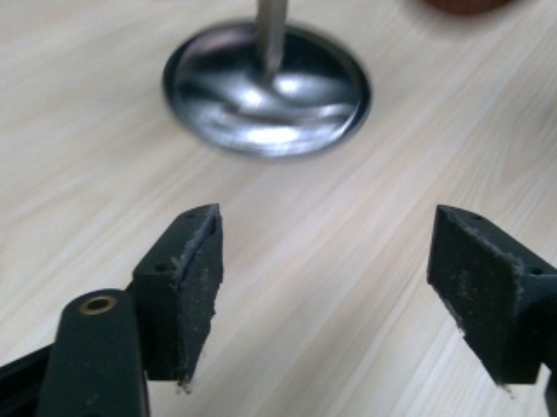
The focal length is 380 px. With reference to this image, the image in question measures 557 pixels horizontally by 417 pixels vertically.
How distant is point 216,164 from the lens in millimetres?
230

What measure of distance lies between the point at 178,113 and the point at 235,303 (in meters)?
0.133

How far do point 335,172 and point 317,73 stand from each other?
0.288 feet

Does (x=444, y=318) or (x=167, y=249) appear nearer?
(x=167, y=249)

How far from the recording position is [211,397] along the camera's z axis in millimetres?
162

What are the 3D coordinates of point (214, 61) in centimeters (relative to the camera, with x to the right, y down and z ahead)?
(-4.5, -10.5, 27.2)

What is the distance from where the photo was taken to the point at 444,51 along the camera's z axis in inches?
12.43

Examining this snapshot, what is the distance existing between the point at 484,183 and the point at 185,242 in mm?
223

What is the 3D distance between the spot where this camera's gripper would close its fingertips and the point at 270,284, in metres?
0.087

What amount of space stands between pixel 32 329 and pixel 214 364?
0.083 meters

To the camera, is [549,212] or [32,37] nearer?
[549,212]

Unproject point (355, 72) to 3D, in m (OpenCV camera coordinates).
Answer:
(0.059, -0.104, 0.285)

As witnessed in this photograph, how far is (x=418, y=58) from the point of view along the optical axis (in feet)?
1.010

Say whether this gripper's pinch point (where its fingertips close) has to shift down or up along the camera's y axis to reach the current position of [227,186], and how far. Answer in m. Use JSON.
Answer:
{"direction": "up", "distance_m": 0.020}

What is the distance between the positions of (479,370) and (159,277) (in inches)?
6.77

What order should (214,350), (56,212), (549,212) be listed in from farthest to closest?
(549,212) → (56,212) → (214,350)

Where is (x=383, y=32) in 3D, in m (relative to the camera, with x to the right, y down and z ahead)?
(0.092, -0.154, 0.325)

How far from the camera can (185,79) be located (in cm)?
26.3

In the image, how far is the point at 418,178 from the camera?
0.782 feet

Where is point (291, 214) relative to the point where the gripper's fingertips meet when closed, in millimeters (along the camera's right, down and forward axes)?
(-7, -4, 103)

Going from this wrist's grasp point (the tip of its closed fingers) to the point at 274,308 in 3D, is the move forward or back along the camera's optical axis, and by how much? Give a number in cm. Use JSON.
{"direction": "forward", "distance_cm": 7.2}

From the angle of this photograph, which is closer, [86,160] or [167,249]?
[167,249]

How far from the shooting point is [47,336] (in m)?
0.171

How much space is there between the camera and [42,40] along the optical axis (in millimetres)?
281

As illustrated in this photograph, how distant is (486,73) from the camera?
303 millimetres

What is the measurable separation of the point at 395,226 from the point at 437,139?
8.3cm

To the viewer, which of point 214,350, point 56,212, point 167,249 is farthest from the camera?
point 56,212
